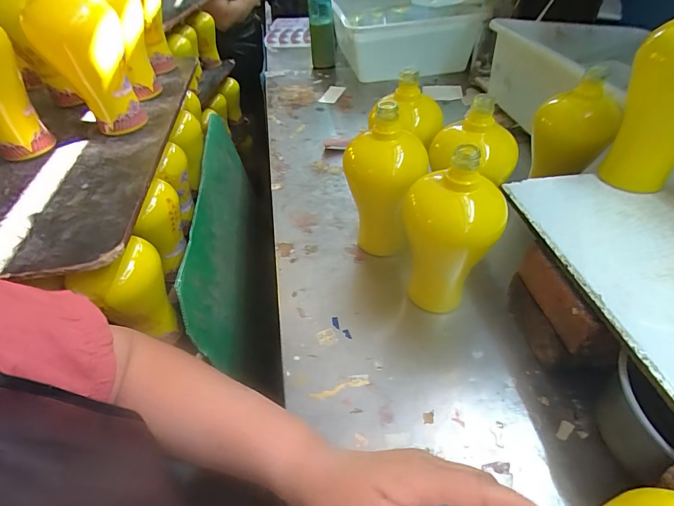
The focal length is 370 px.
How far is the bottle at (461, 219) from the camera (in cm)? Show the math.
Edge pixels: (483, 175), (409, 298)
Real size ≈ 16.7 cm
Size in pixels = √((483 − 409)² + (298 − 175)²) = 144 px
Depth = focal length × real size ÷ size in pixels = 370 × 16.7 ÷ 144 = 42.9 cm
